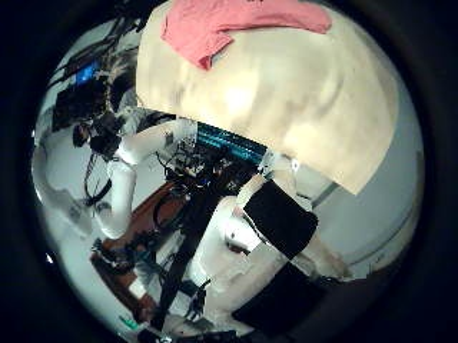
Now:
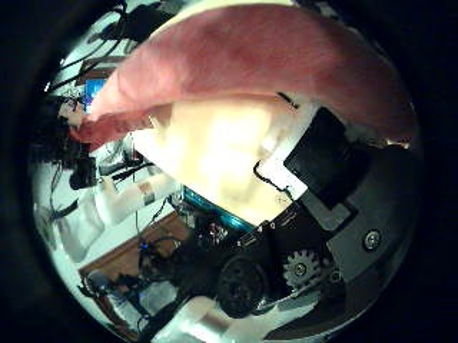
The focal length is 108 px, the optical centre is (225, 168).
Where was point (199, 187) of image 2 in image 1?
[216, 121]
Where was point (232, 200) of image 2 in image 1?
[245, 125]
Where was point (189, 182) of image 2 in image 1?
[206, 118]
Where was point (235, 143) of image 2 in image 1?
[247, 80]
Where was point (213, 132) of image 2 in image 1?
[231, 74]
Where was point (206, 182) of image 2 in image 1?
[223, 114]
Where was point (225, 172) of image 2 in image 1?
[239, 102]
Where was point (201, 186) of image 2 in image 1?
[217, 119]
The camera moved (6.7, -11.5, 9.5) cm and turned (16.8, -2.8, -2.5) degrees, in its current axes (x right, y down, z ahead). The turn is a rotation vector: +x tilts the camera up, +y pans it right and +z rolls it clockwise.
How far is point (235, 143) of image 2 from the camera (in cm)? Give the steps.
Match in image 1: (247, 80)
Lens distortion: too large to triangulate
Depth by eye ≈ 21.4 cm
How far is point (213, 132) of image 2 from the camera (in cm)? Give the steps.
Match in image 1: (231, 74)
Lens distortion: too large to triangulate
Depth by eye ≈ 23.1 cm
